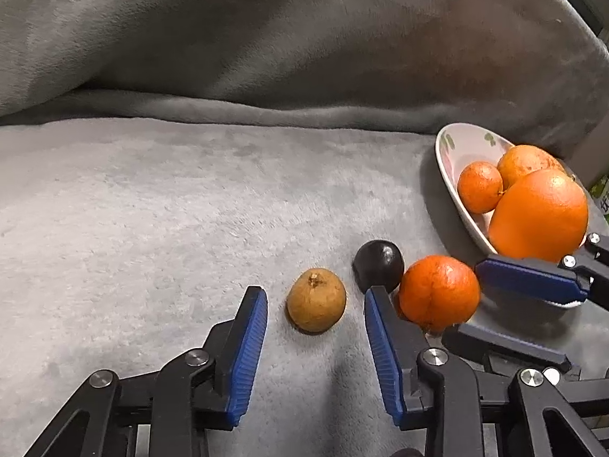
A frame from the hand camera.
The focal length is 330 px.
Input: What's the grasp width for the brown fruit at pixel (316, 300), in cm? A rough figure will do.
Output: 3cm
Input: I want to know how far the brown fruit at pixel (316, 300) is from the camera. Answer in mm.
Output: 129mm
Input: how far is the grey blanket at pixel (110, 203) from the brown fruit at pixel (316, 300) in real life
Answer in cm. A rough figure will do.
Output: 11cm
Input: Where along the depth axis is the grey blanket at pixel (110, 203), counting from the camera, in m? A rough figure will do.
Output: 0.14m
